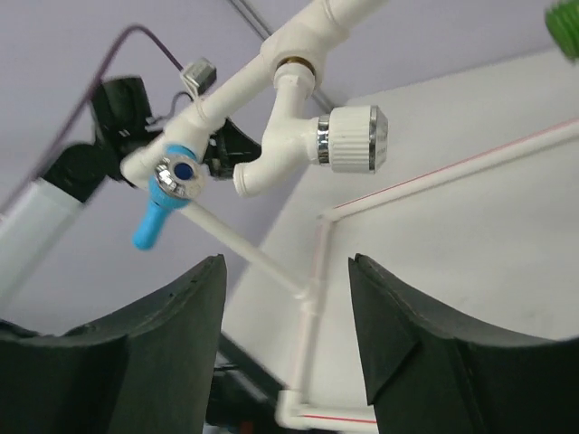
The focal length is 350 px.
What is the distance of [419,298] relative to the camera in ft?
0.313

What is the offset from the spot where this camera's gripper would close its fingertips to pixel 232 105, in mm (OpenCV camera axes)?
(-49, -120, 161)

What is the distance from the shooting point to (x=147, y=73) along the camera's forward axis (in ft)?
2.510

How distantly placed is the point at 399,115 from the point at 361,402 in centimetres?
59.2

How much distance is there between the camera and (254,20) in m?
0.881

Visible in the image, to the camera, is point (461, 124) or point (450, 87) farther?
point (450, 87)

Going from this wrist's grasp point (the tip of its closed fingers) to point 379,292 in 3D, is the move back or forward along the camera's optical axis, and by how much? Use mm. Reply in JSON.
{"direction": "back", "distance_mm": 49}

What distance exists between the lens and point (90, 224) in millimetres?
728

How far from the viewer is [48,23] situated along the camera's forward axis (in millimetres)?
651

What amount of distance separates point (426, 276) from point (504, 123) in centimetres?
28.8

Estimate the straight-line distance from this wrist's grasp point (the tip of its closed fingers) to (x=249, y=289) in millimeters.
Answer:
685

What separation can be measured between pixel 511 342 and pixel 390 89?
35.64 inches

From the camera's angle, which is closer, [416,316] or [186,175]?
[416,316]

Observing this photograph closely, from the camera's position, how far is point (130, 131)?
17.26 inches

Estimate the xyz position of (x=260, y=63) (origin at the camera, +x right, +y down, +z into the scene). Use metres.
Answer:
(-0.024, -0.125, 0.277)

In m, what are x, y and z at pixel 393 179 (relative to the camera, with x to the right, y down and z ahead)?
(0.198, -0.082, 0.679)

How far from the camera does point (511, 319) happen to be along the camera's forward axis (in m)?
0.410

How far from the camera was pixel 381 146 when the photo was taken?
189mm

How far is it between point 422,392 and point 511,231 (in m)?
0.481

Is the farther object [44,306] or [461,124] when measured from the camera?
[44,306]

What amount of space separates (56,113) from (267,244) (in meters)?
0.512

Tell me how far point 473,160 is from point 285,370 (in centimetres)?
45.9

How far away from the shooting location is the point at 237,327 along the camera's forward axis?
76.3 centimetres

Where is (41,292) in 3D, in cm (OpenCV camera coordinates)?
(-49.1, 13.9, 68.8)

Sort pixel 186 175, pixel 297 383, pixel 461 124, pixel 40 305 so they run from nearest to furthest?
pixel 186 175
pixel 297 383
pixel 461 124
pixel 40 305

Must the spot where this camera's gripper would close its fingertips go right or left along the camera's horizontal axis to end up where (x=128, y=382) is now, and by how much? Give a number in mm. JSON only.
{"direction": "left", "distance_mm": 26}

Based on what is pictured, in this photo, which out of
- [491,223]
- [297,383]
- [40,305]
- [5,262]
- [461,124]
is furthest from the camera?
[40,305]
